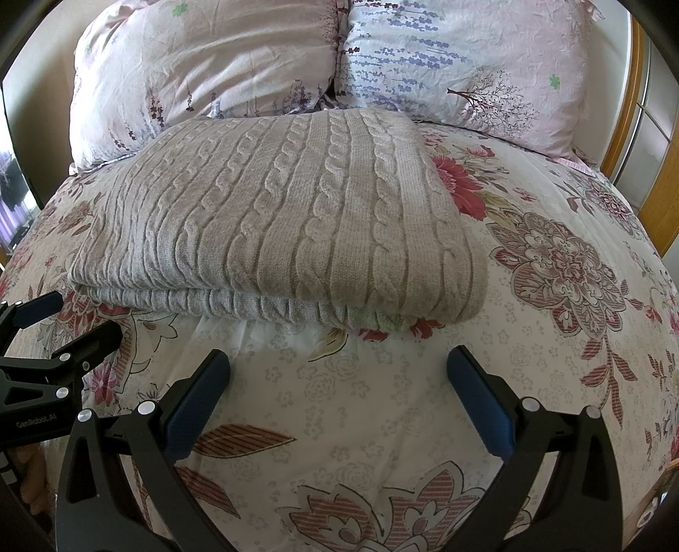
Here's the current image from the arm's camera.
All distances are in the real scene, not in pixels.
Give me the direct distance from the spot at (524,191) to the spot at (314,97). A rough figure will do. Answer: The estimated distance from the spot at (314,97) to the spot at (524,191) is 0.27 m.
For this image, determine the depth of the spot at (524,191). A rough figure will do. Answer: From where the picture was taken, the spot at (524,191) is about 0.21 m away.
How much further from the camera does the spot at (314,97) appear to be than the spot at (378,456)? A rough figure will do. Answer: The depth gap between the spot at (378,456) and the farther spot at (314,97) is 0.20 m.
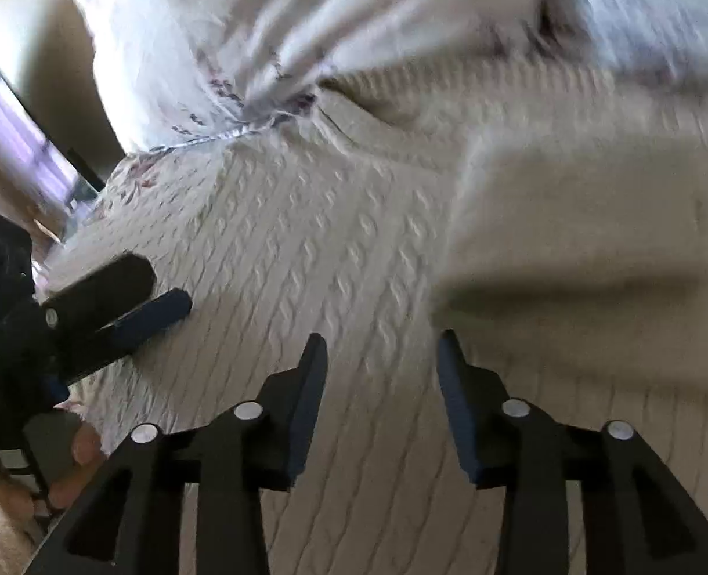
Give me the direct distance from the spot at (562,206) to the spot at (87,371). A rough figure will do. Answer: The estimated distance from the spot at (87,371) to the spot at (562,206) is 0.28 m.
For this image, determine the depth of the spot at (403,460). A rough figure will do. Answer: From where the picture was taken, the spot at (403,460) is about 0.12 m away.
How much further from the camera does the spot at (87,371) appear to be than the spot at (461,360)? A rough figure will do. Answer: The depth gap between the spot at (461,360) and the farther spot at (87,371) is 0.07 m.
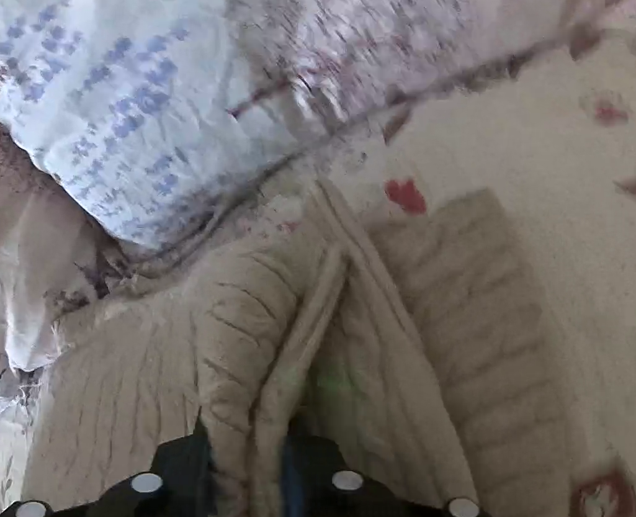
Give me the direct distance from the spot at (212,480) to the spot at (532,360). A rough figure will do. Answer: The estimated distance from the spot at (532,360) to the spot at (212,480) is 0.10 m.
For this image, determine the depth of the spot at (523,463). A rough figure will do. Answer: From where the picture was taken, the spot at (523,463) is about 0.08 m away.
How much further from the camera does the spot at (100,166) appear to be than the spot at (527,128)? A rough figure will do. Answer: The depth gap between the spot at (527,128) and the farther spot at (100,166) is 0.04 m.
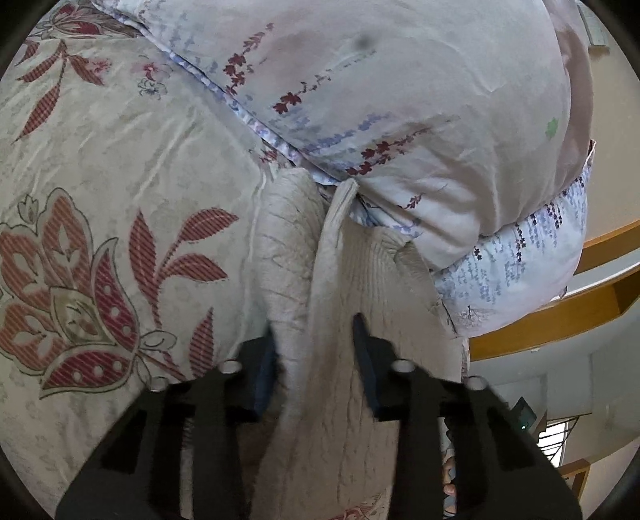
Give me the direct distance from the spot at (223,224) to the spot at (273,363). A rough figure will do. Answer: The estimated distance from the spot at (273,363) to the spot at (223,224) is 0.08 m.
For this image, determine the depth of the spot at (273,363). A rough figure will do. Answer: From where the picture was taken, the spot at (273,363) is about 0.09 m away.
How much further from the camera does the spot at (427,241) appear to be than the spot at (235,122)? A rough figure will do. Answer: The depth gap between the spot at (235,122) and the farther spot at (427,241) is 0.08 m.
